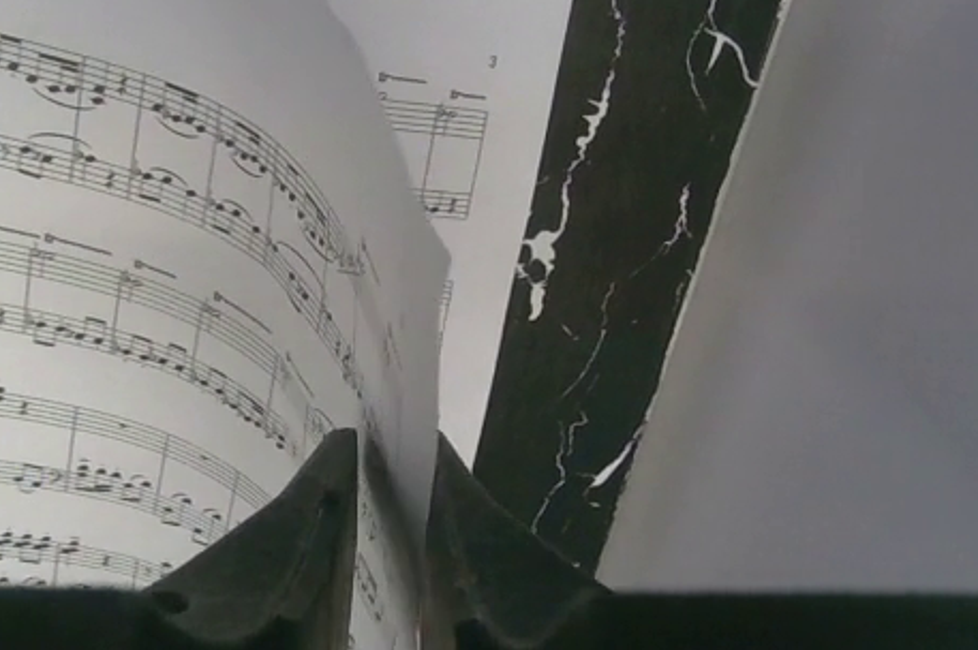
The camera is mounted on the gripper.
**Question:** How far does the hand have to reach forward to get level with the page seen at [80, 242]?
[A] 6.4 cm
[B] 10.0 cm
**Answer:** A

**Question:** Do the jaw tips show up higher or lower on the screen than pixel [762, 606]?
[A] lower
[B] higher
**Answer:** B

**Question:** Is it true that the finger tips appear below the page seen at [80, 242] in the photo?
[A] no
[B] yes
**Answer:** B

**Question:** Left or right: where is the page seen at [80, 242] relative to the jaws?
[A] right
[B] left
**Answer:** B

